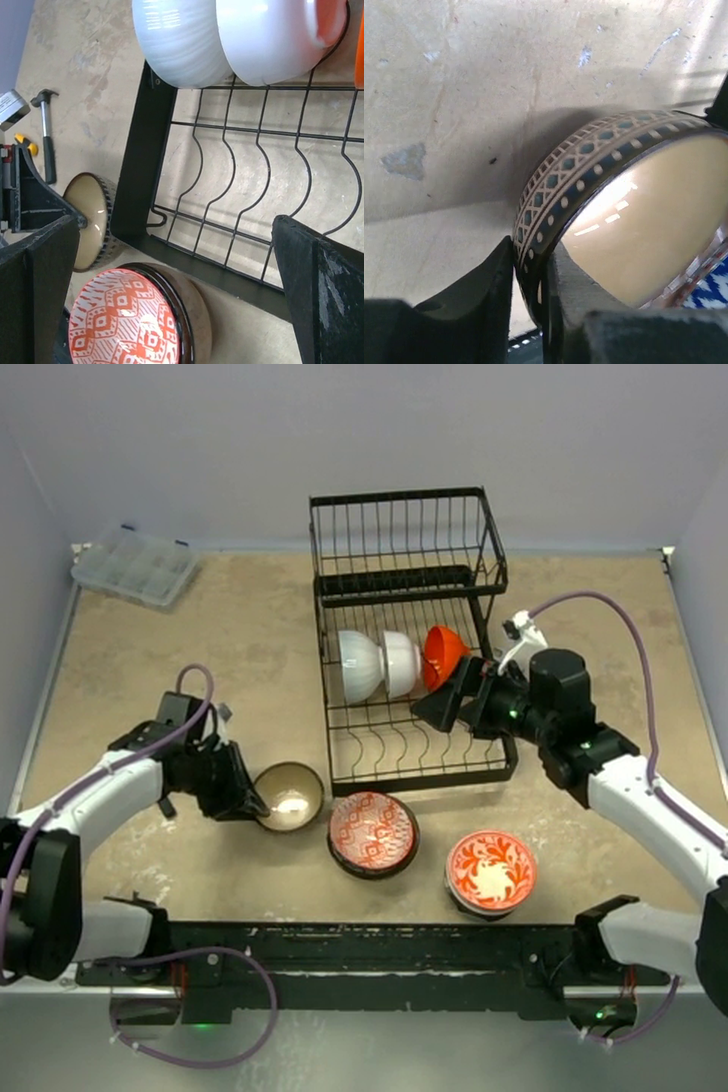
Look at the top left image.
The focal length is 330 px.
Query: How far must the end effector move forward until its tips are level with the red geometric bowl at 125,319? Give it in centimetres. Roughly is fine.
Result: approximately 2 cm
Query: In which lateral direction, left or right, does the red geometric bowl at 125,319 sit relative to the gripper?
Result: left
